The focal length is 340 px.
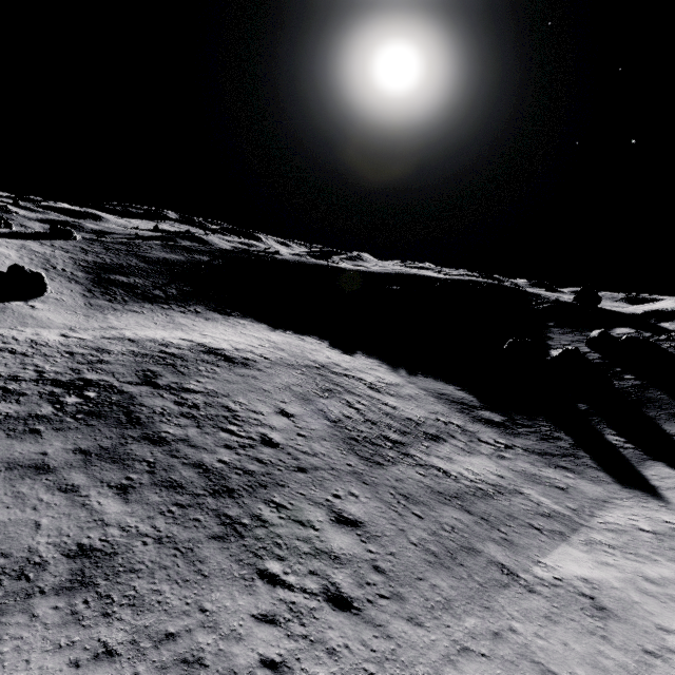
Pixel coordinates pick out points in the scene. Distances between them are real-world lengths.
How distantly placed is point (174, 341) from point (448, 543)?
24.4 m

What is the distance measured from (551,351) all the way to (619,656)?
98.4 feet

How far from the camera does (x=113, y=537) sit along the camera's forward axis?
1072cm

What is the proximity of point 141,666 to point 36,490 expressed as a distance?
24.6 ft

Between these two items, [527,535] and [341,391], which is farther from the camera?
[341,391]

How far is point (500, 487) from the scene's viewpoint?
17.4 meters

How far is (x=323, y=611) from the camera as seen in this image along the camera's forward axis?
9797mm

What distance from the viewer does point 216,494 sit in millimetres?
13195

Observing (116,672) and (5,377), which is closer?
(116,672)

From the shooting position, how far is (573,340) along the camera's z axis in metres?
38.0

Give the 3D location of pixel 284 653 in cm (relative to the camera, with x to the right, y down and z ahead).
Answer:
(-135, 804, 859)

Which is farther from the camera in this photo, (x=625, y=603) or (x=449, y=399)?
(x=449, y=399)

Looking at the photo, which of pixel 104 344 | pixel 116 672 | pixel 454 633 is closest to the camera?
pixel 116 672

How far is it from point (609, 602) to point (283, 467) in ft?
42.3

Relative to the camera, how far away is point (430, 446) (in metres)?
20.0

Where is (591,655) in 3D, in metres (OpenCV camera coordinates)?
(7.47, 9.36, 9.94)

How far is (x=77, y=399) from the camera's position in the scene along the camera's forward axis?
56.7ft

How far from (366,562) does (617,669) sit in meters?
7.49

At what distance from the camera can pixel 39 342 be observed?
2320cm

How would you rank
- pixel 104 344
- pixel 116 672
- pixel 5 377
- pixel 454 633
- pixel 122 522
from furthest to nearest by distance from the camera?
pixel 104 344
pixel 5 377
pixel 122 522
pixel 454 633
pixel 116 672

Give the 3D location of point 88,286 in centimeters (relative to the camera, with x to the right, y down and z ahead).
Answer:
(-2792, -573, 3778)

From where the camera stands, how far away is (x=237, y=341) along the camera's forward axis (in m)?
31.0

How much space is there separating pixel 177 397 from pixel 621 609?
21134 millimetres
